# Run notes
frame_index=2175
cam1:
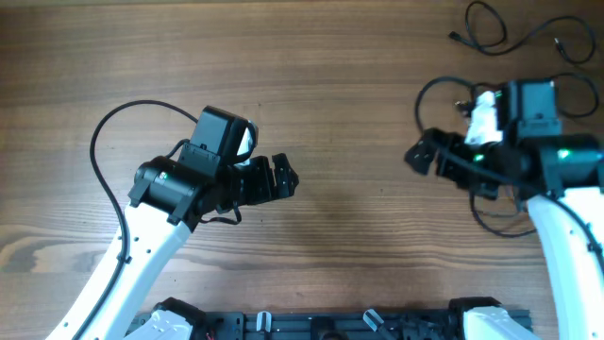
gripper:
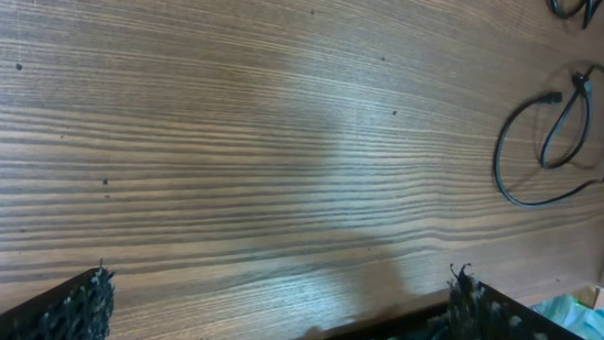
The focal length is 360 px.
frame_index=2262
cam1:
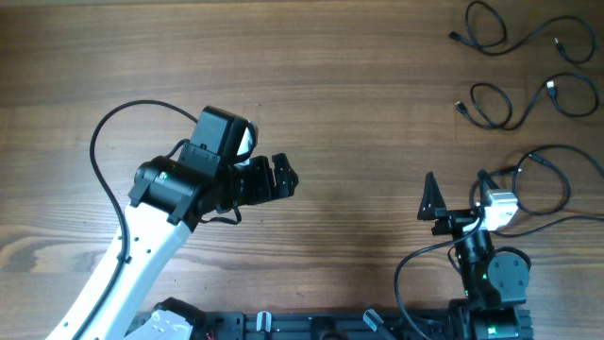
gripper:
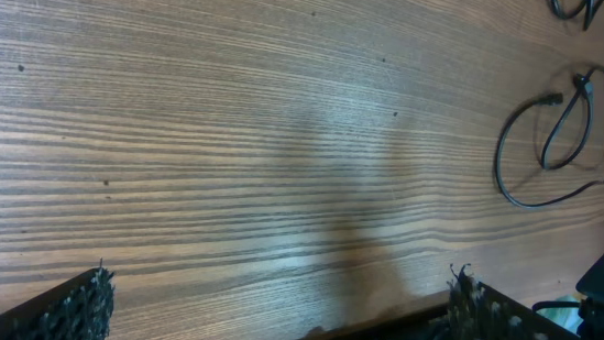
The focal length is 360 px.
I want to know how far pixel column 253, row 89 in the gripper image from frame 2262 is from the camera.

around 27.7 cm

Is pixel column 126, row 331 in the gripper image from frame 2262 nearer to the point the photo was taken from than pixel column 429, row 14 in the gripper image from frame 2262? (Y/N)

Y

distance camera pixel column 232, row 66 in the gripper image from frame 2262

around 26.4 cm

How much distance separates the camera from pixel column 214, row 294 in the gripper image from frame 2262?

around 30.5 cm

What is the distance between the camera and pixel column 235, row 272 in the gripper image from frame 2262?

around 31.1 cm

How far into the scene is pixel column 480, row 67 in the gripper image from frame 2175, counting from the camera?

around 40.5 cm

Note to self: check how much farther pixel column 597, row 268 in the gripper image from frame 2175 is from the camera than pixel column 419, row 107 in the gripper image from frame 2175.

around 35.5 cm

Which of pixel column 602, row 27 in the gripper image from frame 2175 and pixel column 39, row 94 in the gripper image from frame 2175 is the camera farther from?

pixel column 602, row 27 in the gripper image from frame 2175

